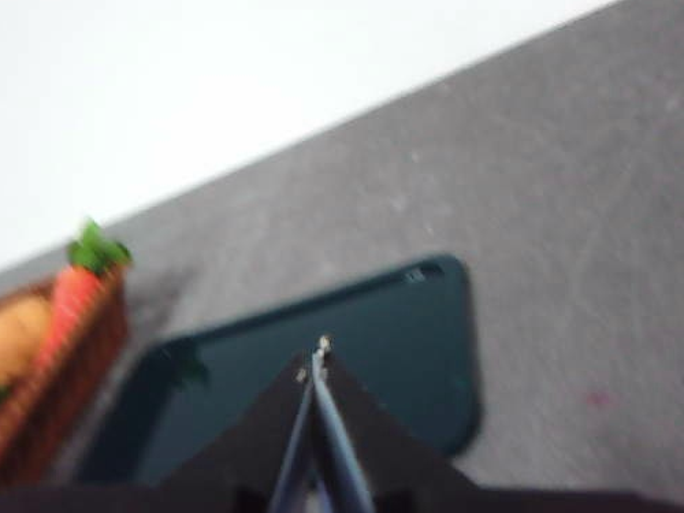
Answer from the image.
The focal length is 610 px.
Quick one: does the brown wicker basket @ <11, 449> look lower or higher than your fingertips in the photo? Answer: Lower.
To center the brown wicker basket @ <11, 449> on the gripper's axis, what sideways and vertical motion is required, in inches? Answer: Left: 7.3 inches, then down: 7.1 inches.
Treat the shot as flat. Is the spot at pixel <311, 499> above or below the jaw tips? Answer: Below.
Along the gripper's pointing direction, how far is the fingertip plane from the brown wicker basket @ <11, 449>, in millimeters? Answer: 205 millimeters.
